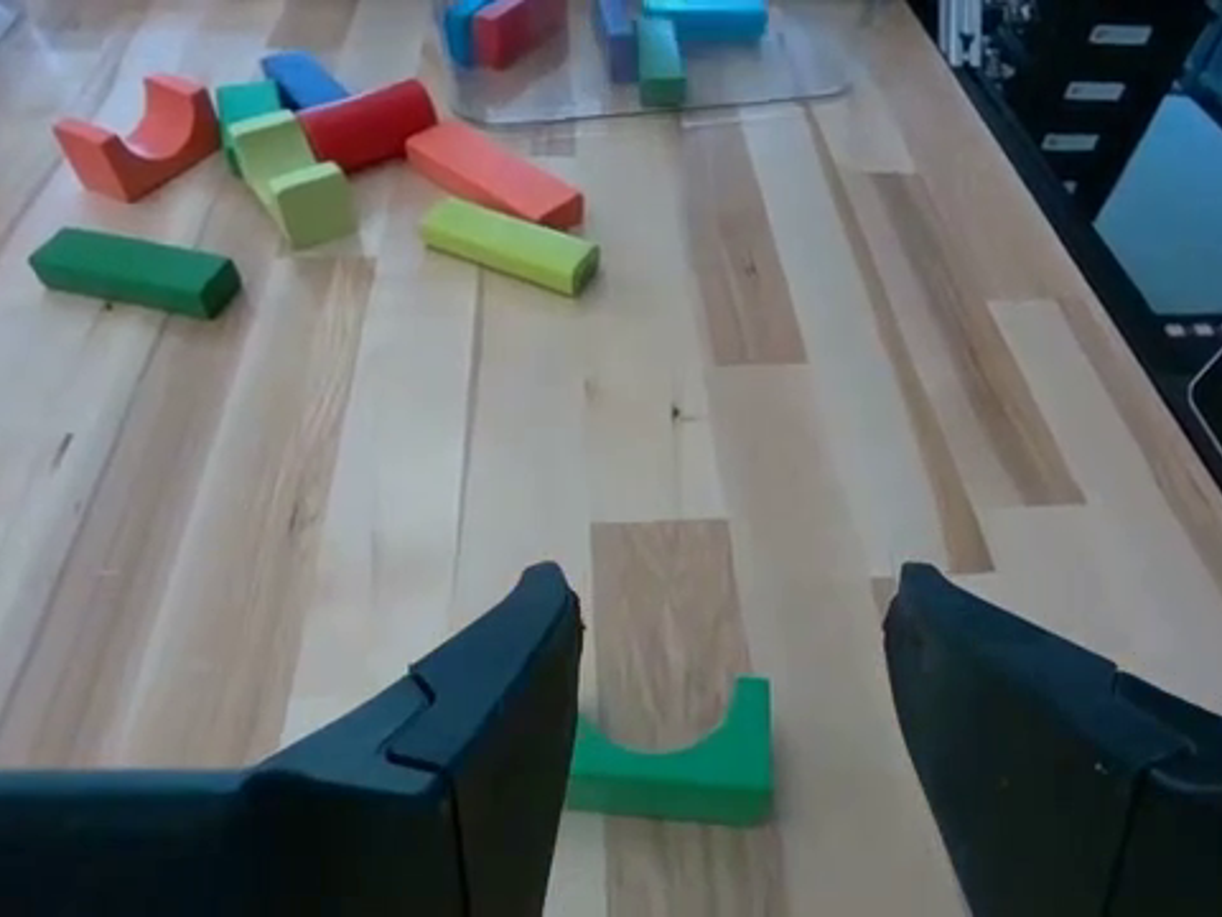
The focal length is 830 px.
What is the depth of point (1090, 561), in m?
0.28
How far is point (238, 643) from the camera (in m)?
0.24
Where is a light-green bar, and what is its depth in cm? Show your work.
Location: (484, 238)
Edges: (424, 217), (595, 274)
Span in the image = √((595 − 424)² + (274 − 217)²) = 180 px
Real span ≈ 8.0 cm
Depth = focal length × real span / span in the image = 830 × 8.0 / 180 = 36.9 cm
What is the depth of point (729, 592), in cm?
26.2
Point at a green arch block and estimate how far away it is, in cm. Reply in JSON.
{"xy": [706, 785], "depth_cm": 19.7}
